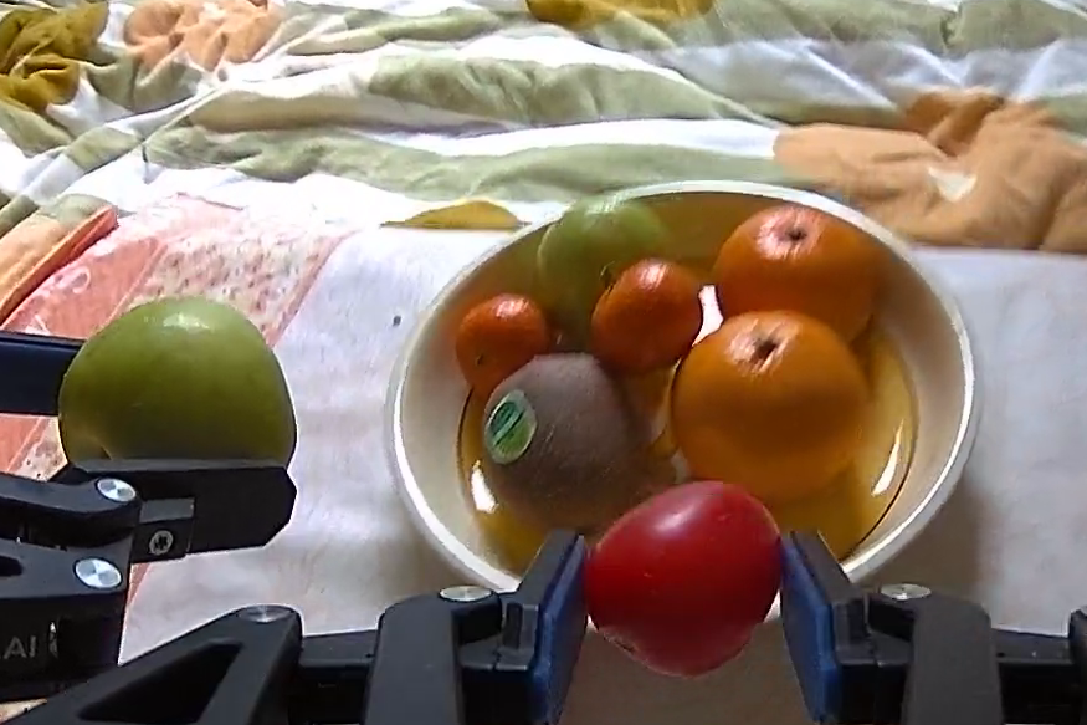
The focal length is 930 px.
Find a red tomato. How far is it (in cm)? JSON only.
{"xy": [683, 593], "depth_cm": 12.8}
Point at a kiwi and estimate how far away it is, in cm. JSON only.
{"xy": [565, 425], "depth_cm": 28.0}
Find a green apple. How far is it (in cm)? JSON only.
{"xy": [595, 246], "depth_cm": 32.9}
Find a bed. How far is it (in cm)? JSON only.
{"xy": [664, 41], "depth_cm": 87.8}
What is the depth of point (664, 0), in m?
0.91
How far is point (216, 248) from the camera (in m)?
0.44
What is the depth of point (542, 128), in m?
0.81
